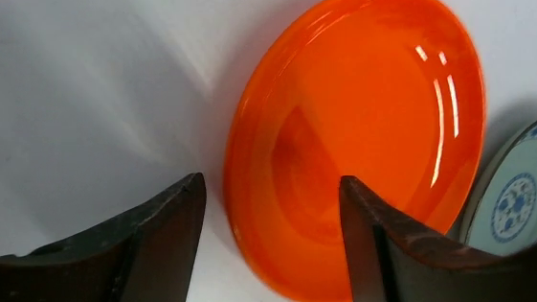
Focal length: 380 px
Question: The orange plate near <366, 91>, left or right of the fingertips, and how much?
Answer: Right 1.7 inches

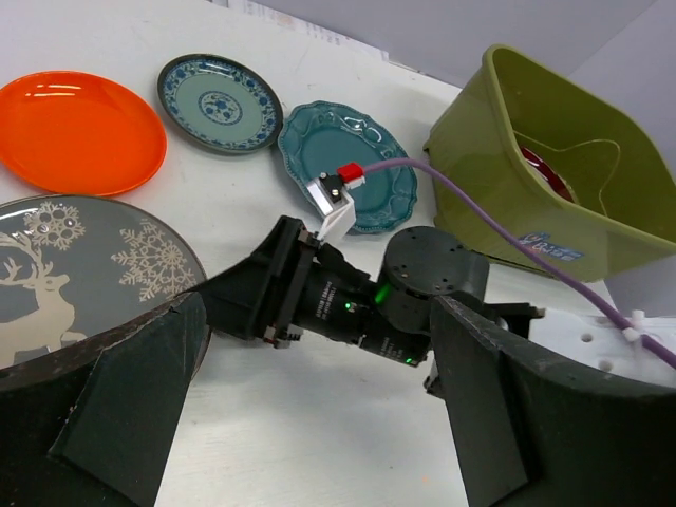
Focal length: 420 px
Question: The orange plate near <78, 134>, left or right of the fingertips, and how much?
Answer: Left 9.7 inches

